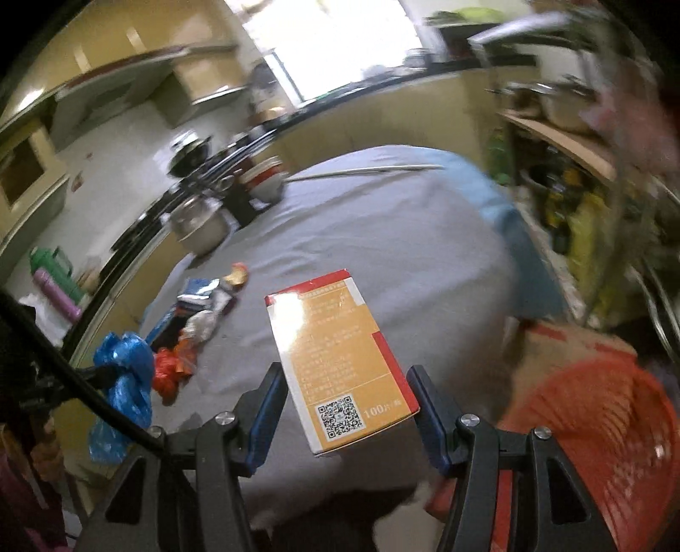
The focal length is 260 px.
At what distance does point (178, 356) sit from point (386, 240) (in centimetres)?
33.0

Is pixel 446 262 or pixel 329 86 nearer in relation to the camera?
pixel 446 262

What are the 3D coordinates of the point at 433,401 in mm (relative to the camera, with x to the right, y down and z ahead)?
(33, 38, 89)

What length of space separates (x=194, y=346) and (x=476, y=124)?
1.658 metres

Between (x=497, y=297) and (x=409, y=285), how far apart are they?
0.290 ft

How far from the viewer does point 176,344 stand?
0.375 meters

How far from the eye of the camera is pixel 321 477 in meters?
0.173

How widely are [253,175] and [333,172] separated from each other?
8.22 inches

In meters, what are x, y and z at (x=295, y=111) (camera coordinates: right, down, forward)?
(-0.396, -1.531, 1.703)

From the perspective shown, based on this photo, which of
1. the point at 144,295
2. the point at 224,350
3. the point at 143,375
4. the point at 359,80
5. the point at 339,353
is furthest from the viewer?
the point at 359,80

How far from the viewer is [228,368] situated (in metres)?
0.295

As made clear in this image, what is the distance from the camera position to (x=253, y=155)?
4.105 ft

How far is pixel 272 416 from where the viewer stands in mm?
89

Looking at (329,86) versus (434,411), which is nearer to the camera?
(434,411)

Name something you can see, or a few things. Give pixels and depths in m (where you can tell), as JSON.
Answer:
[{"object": "box", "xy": [336, 365], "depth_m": 0.108}, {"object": "bright window", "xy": [323, 47]}, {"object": "wall", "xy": [111, 170]}, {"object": "round table", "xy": [383, 238], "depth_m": 0.334}]

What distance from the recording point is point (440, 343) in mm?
197

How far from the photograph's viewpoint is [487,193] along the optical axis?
29.9 centimetres

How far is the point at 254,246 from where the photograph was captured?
0.513 meters
